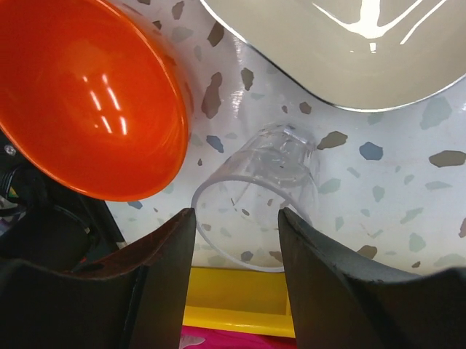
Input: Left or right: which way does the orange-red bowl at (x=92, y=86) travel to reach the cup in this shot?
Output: Right
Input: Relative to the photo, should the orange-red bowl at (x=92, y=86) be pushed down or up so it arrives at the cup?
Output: Down
